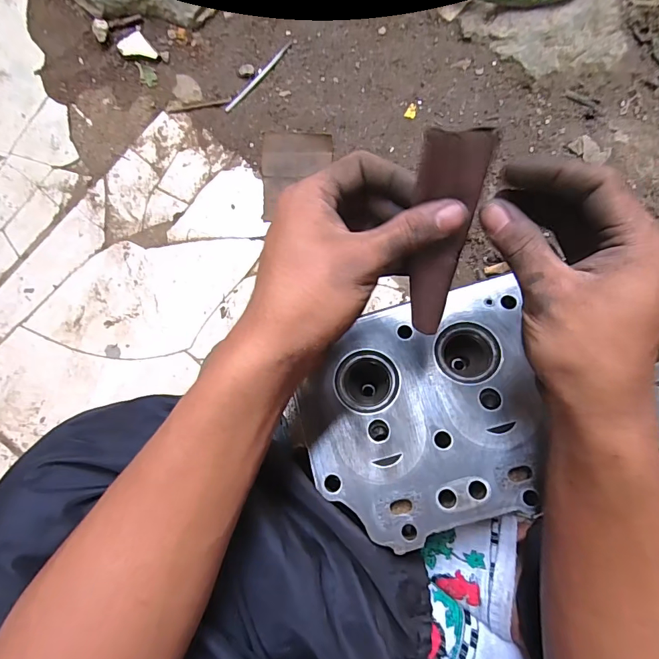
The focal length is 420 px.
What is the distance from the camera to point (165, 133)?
0.463 m

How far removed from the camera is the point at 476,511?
29.1 centimetres

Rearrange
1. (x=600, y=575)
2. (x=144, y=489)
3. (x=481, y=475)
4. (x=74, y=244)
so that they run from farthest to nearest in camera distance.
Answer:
(x=74, y=244)
(x=481, y=475)
(x=600, y=575)
(x=144, y=489)

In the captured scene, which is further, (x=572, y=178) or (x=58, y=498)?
(x=58, y=498)

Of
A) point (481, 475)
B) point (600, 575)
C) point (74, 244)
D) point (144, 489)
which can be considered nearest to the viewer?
point (144, 489)

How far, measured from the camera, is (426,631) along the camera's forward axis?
318mm

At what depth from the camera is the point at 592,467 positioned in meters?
0.216

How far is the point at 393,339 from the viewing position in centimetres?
34.0

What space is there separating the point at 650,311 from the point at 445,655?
30.7cm

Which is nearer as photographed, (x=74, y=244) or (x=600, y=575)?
(x=600, y=575)

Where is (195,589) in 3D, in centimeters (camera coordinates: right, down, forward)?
(-6.9, 13.4, 21.6)

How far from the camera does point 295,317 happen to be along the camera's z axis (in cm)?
20.2

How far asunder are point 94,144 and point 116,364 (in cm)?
24.4

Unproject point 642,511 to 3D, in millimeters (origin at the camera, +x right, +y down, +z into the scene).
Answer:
(158, 92, 211)

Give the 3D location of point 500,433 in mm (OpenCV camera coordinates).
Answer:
(125, 76, 307)

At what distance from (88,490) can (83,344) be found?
0.255 meters

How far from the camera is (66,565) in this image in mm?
204

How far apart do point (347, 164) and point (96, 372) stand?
14.55 inches

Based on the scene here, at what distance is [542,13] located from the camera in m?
0.452

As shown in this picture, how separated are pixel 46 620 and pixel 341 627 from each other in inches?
7.53

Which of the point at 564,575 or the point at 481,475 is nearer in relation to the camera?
the point at 564,575

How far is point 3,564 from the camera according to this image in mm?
233

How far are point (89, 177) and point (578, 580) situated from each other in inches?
21.86
